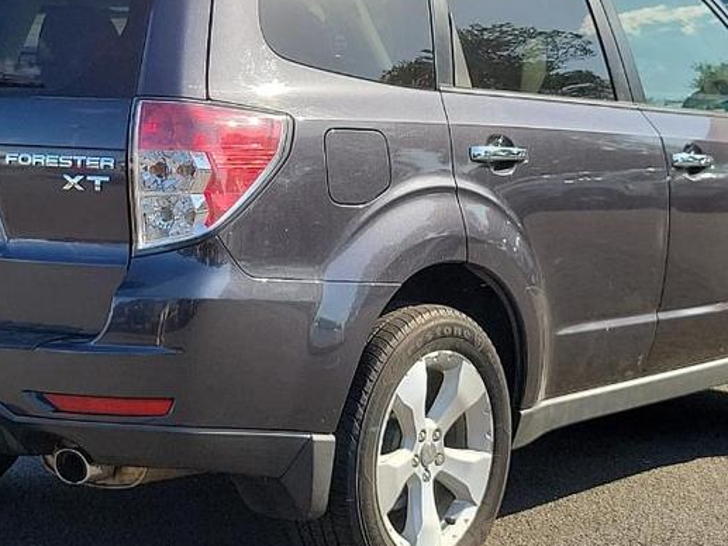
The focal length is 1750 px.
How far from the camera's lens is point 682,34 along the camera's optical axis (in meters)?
5.72

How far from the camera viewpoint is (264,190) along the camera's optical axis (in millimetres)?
4000

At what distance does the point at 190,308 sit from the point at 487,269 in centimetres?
101

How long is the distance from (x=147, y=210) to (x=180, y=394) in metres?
0.42

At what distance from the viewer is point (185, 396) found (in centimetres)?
393

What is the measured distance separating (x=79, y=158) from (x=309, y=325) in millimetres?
655

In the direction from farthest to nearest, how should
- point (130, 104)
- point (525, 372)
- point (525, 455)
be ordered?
point (525, 455) > point (525, 372) > point (130, 104)

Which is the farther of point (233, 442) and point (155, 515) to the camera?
point (155, 515)

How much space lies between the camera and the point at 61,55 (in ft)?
13.3

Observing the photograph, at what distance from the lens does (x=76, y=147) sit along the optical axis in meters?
3.93

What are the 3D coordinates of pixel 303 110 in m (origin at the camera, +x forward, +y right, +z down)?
(4.13, -0.14, -0.38)

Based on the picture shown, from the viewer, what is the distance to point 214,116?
13.0 ft

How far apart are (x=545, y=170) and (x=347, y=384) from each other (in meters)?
1.02

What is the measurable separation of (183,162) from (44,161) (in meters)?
0.33

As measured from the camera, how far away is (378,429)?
4.27 metres

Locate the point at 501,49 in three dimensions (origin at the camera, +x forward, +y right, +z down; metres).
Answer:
(4.87, 0.38, -0.62)

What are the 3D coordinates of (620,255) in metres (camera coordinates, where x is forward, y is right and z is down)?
(5.15, 0.75, -0.05)

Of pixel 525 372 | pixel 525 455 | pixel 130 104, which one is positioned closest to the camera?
pixel 130 104

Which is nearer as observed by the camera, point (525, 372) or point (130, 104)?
point (130, 104)

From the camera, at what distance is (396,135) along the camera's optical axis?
4355 mm

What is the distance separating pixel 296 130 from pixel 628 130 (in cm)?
147

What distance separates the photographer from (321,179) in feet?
13.6

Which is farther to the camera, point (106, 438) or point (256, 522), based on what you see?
point (256, 522)
